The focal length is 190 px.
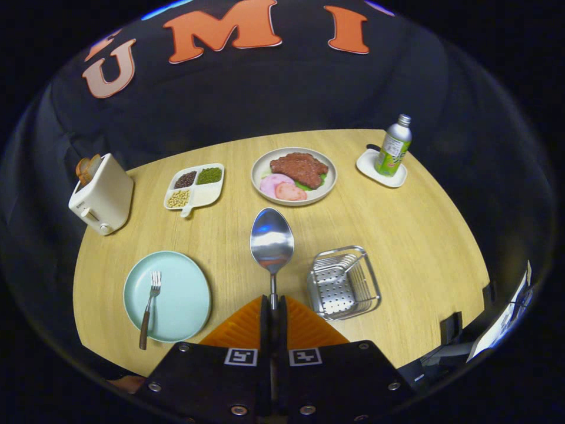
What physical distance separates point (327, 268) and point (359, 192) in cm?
22.4

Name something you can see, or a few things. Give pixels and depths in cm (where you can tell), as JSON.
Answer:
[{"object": "table", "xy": [411, 235], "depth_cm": 33.9}, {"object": "white divided tray", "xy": [193, 187], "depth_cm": 46.0}, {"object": "small white coaster", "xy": [368, 165], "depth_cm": 47.2}, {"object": "white toaster", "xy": [102, 196]}, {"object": "green-labelled bottle", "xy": [394, 147], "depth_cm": 36.4}, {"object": "light blue plate", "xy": [188, 282], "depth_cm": 30.4}]

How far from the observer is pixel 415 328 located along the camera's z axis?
22.1 cm

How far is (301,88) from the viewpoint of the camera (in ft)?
1.631

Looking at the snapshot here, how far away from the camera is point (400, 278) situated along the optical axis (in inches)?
11.45

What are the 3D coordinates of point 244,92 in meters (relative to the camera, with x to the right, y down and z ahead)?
(-0.115, -0.439, 0.494)

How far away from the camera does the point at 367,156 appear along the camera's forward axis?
495 millimetres

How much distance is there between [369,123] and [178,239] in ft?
2.561

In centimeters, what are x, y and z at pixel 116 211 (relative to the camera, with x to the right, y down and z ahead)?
(-43.8, -0.9, 36.8)

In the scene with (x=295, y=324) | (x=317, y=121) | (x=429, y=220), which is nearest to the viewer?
(x=295, y=324)

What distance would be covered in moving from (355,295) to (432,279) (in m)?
0.184

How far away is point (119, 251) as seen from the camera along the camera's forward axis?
14.02 inches

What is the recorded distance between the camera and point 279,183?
1.406 ft

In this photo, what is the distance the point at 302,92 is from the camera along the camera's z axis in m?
0.512

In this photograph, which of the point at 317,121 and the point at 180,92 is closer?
the point at 180,92

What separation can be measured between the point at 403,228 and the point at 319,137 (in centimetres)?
41.4

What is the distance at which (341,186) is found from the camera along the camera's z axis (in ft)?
1.418

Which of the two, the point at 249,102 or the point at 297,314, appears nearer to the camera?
the point at 297,314
